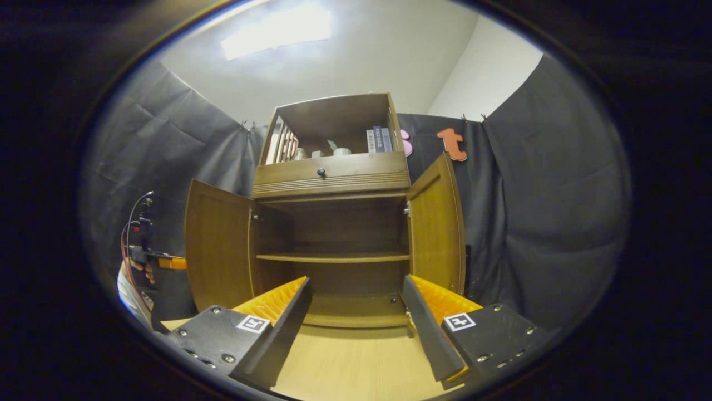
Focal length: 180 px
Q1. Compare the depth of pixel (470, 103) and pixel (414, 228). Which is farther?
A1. pixel (470, 103)

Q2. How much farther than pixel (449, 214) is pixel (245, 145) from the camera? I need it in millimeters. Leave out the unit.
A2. 740

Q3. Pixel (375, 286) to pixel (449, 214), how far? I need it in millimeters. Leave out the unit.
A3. 577

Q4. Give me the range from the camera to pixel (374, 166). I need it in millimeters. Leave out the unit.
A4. 459

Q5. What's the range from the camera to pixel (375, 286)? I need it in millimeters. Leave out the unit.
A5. 656

